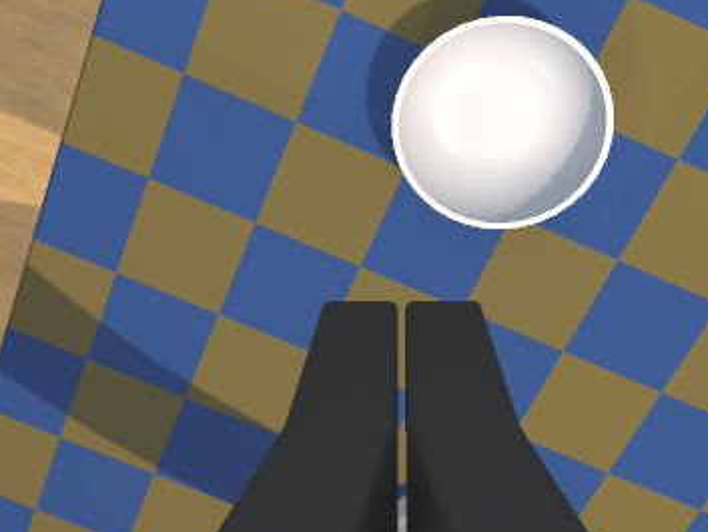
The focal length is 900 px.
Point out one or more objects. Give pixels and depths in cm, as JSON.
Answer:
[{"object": "bowl", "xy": [502, 123], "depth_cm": 40.8}]

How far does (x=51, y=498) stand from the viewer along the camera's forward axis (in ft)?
1.74

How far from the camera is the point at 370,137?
0.42 meters

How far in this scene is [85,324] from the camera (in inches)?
18.86

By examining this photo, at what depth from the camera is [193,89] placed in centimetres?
41.9

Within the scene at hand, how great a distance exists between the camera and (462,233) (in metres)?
0.44
